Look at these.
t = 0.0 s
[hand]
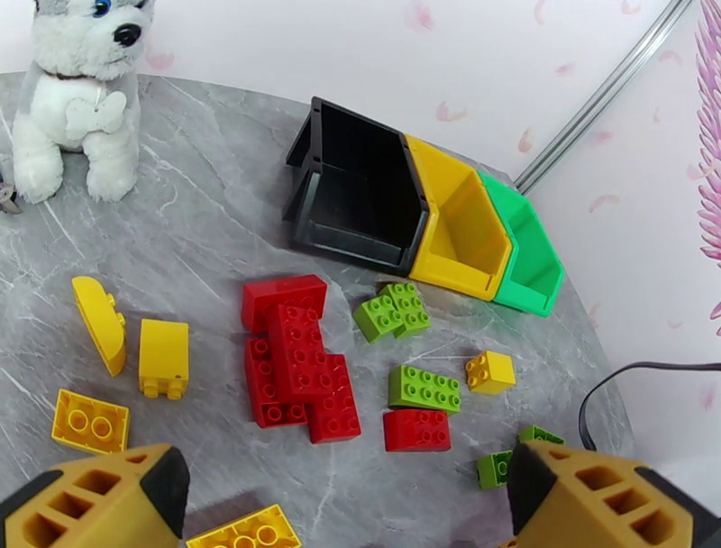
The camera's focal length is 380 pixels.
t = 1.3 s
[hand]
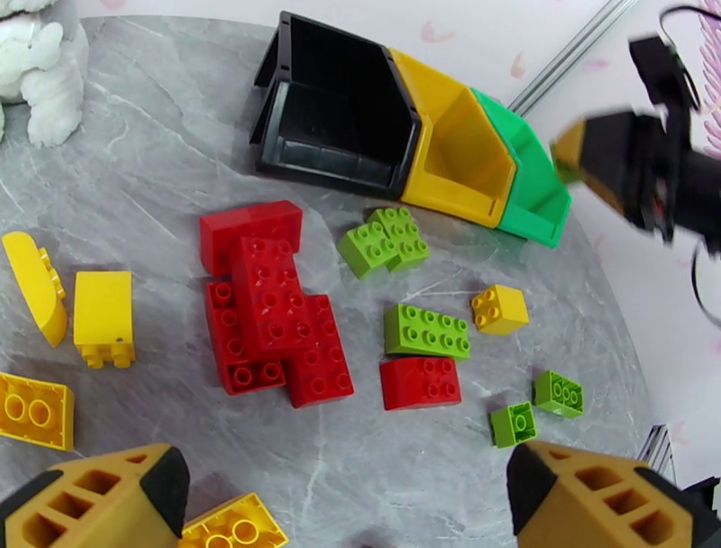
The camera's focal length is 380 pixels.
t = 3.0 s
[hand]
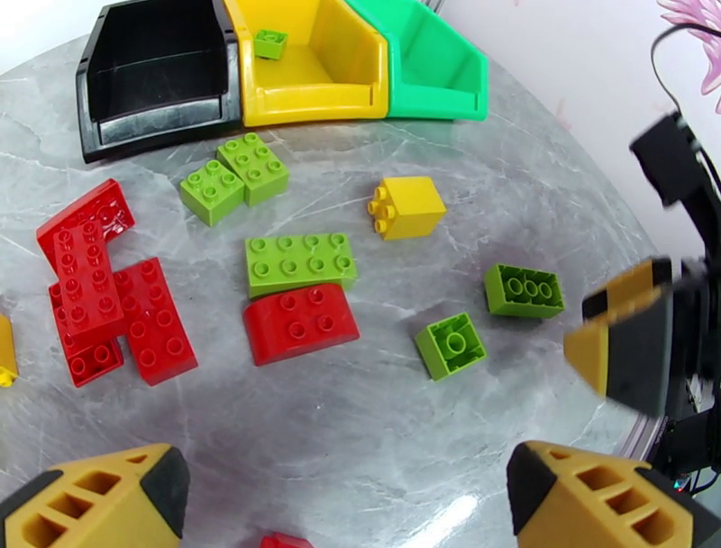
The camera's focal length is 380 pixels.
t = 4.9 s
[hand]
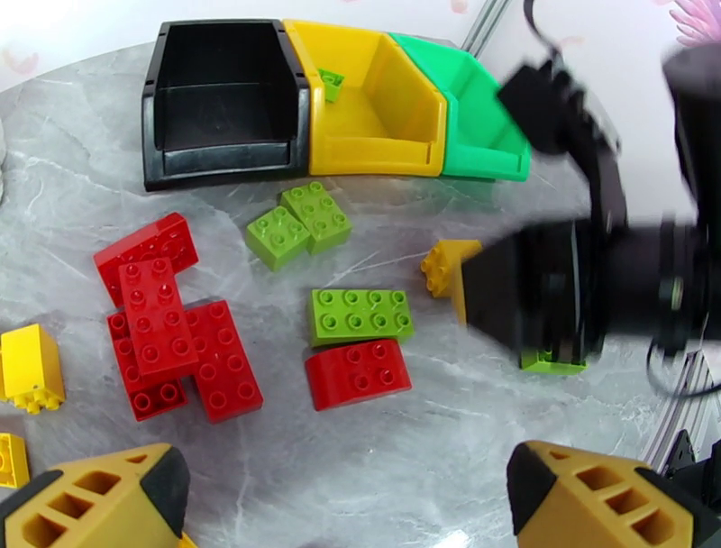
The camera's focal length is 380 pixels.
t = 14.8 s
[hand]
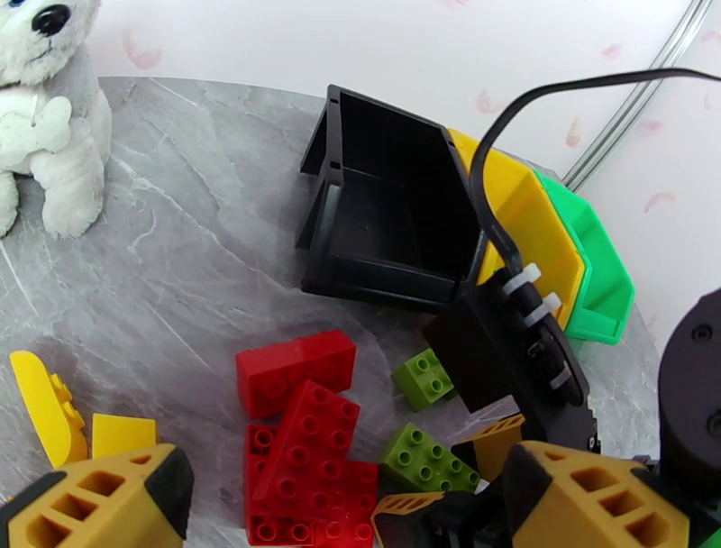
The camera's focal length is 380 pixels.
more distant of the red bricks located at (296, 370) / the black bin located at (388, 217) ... The black bin
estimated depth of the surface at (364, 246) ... 12.0 inches
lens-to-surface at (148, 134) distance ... 11.3 inches
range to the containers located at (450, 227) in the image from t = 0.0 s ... 19.3 inches
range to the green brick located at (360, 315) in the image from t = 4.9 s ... 9.2 inches
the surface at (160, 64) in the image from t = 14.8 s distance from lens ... 13.2 inches
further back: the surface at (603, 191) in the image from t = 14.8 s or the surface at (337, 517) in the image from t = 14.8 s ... The surface at (603, 191) in the image from t = 14.8 s
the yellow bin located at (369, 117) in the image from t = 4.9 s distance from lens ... 14.6 inches
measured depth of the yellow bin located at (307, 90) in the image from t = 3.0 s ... 10.1 inches
